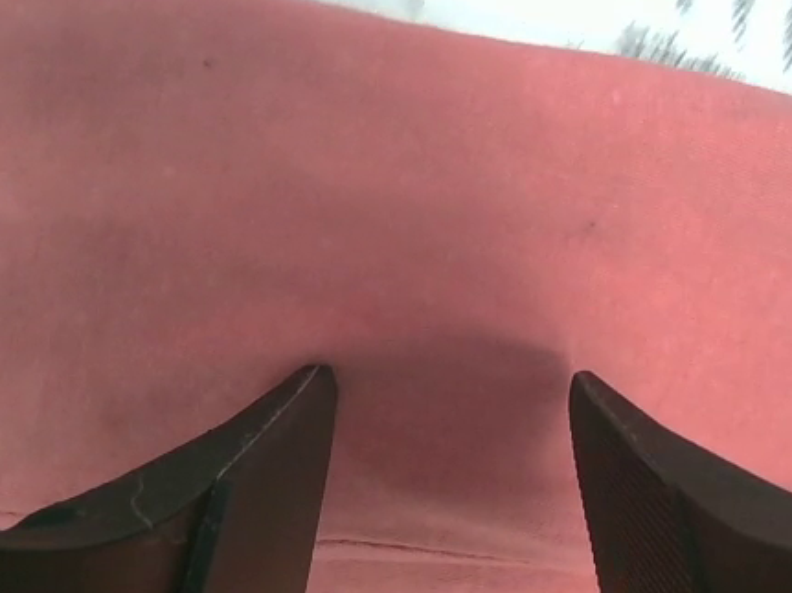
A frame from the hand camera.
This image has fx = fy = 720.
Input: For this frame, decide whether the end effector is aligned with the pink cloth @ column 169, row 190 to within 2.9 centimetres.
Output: no
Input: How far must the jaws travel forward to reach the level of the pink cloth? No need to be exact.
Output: roughly 2 centimetres
